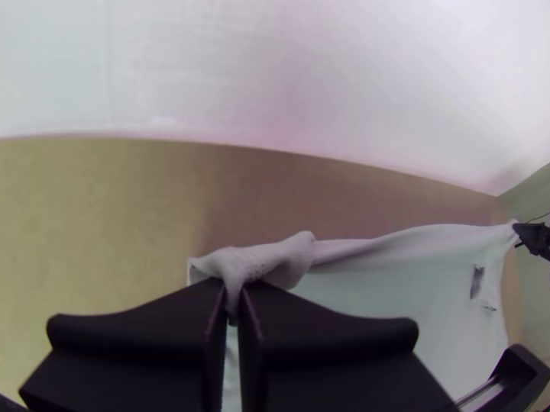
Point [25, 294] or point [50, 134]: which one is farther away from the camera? point [50, 134]
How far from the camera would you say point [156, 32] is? 4.5 inches
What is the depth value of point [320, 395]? 1.3 inches
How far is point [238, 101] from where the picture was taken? 7.4 inches
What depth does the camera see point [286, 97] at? 7.6 inches
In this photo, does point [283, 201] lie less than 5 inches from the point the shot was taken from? no
